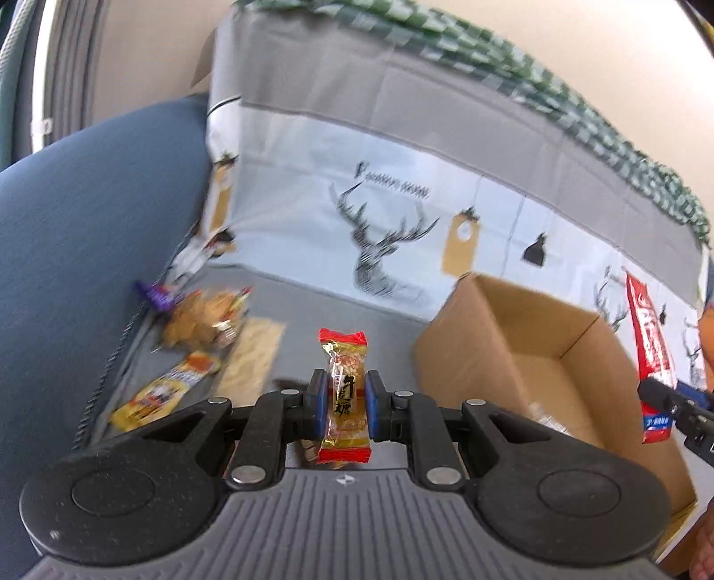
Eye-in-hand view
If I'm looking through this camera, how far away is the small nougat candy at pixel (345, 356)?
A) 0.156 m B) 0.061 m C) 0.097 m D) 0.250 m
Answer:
A)
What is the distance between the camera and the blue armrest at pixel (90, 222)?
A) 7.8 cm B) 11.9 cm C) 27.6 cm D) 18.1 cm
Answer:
D)
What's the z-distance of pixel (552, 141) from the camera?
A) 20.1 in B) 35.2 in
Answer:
A)
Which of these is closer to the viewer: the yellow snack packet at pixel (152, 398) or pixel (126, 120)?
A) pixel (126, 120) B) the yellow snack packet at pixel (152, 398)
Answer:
B)
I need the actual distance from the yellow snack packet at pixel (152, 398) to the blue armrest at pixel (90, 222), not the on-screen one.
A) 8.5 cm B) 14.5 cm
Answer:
B)
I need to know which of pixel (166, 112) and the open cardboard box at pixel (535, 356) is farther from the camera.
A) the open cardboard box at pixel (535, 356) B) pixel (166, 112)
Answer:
A)
